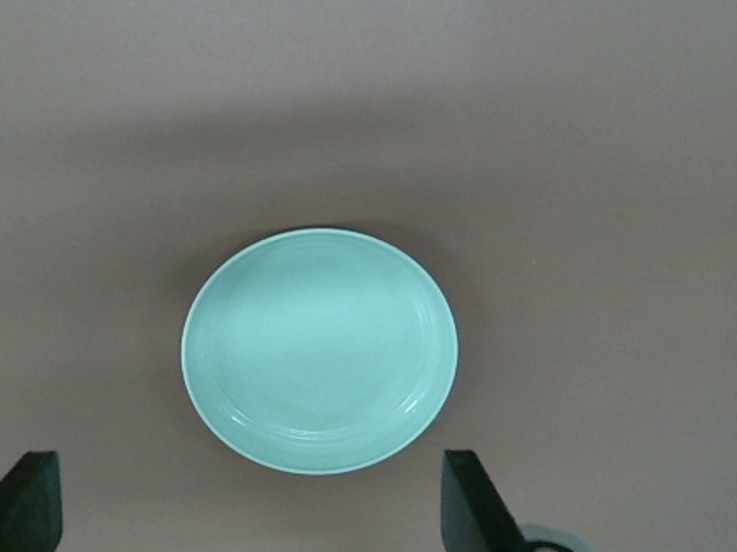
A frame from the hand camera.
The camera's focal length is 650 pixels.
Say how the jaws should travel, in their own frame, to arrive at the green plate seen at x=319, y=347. 2.9 cm to the right, 6.0 cm down, 31.5 cm forward
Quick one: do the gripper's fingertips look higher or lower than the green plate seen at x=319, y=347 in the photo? lower
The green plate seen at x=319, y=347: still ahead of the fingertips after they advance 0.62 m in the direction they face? no
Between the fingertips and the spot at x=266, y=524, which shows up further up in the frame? the fingertips
